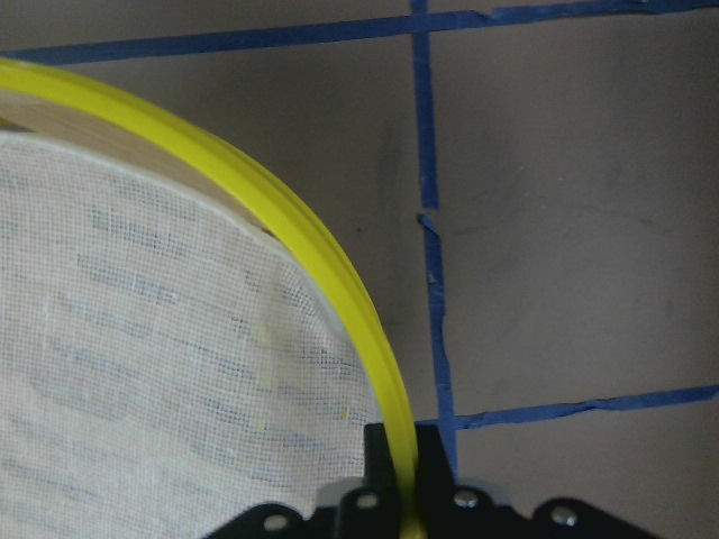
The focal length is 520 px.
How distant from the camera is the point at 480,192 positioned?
307 millimetres

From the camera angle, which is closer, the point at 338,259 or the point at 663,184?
the point at 338,259

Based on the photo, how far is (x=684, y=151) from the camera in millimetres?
309

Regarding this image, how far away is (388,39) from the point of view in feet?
0.958

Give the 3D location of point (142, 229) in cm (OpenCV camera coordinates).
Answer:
(-7.0, -1.3, 16.6)

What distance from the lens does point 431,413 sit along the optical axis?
0.325m

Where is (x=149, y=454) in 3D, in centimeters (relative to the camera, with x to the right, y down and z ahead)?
(-7.4, 6.4, 18.2)

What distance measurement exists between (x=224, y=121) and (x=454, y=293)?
0.166 meters

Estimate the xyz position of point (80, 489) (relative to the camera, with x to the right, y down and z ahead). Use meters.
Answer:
(-0.101, 0.079, 0.187)

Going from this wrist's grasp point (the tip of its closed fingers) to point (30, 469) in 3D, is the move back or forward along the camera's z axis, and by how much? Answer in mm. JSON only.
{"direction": "forward", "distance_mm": 26}

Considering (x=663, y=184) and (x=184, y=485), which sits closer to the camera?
(x=184, y=485)

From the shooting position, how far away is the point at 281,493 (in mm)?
179

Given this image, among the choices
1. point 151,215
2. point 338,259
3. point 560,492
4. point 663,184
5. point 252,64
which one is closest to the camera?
point 338,259

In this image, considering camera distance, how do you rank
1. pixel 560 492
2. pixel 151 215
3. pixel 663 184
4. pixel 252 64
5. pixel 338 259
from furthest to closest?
pixel 560 492, pixel 663 184, pixel 252 64, pixel 151 215, pixel 338 259

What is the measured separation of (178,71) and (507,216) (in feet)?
0.671

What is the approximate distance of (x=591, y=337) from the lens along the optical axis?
1.058ft

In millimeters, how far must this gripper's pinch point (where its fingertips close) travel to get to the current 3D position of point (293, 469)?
40

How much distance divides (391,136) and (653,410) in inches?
9.40

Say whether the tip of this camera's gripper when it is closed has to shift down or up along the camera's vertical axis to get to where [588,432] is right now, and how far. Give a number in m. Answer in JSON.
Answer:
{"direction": "down", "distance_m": 0.046}

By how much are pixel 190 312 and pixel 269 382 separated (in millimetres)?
35

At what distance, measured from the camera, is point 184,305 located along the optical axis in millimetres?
173

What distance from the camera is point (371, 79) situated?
295mm

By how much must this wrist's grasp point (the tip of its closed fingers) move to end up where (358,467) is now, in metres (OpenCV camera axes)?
(-0.013, 0.006, 0.006)

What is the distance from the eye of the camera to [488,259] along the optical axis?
313 millimetres

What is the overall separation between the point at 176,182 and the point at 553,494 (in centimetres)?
30.7

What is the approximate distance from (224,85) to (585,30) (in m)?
0.207
